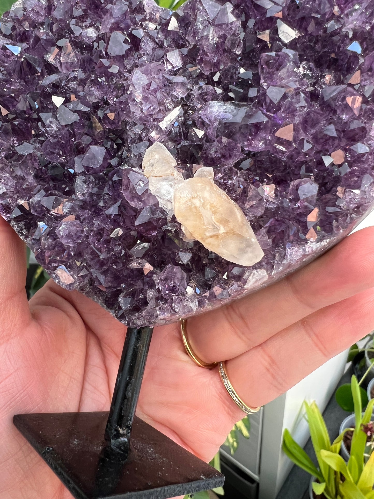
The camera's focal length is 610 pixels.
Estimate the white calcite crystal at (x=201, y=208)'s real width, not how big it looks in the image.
0.018 m

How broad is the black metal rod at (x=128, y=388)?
0.009 m

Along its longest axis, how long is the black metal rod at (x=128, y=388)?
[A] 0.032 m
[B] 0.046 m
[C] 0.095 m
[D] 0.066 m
[B]

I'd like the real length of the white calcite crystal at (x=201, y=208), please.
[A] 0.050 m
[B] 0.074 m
[A]

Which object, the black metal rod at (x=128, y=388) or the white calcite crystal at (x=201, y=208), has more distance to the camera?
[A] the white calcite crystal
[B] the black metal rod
[B]

